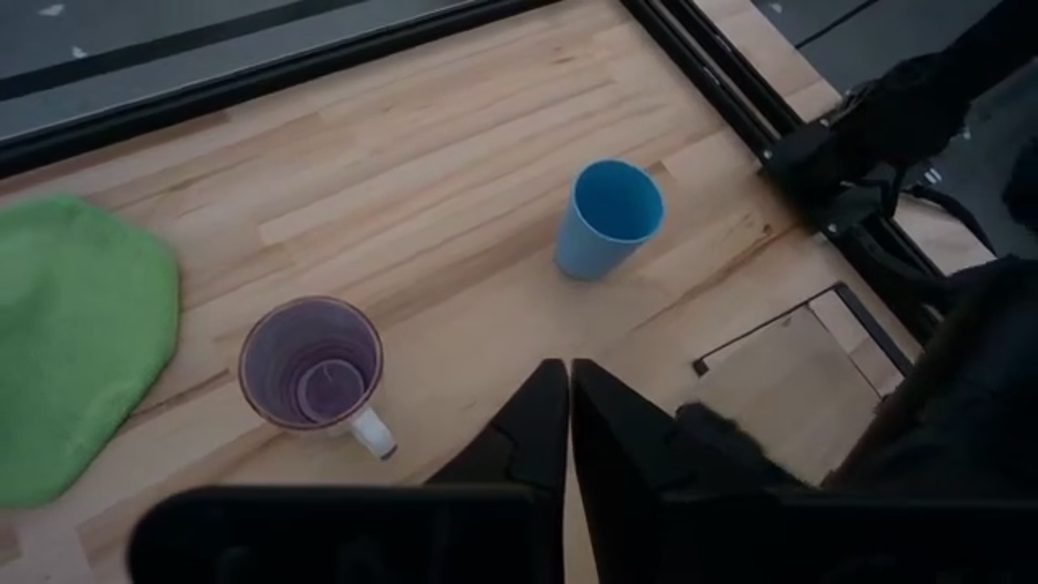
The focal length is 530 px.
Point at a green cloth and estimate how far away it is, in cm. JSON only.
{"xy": [88, 270], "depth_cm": 41.3}
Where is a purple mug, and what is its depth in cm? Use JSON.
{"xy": [312, 349], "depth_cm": 38.4}
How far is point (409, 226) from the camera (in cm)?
49.4
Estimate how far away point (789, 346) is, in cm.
36.1
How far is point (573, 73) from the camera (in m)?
0.61
